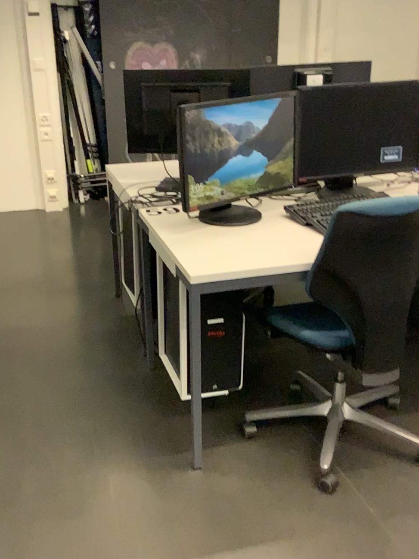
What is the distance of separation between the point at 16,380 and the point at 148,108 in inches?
52.2

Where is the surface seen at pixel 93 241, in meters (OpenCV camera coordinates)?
(-0.78, -0.26, 4.65)

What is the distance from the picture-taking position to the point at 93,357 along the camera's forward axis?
3.14 m

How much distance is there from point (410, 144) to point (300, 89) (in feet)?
1.71

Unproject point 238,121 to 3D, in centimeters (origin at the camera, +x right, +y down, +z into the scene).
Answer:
(11, -58, 257)

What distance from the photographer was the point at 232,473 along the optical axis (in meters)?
2.35

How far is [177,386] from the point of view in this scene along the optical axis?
2.70 meters

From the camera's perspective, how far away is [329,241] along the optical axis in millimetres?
2096

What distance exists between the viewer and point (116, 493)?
2.25m

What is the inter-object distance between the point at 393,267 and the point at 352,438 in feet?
2.52

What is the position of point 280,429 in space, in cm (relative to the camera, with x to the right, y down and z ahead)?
(27, 57, 262)

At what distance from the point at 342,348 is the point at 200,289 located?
0.55m

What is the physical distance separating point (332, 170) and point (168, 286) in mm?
835

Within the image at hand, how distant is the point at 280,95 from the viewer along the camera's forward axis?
2759 millimetres

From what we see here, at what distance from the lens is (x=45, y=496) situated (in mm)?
2231

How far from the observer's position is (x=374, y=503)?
2.22 m

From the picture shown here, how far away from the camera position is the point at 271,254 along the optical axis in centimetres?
227
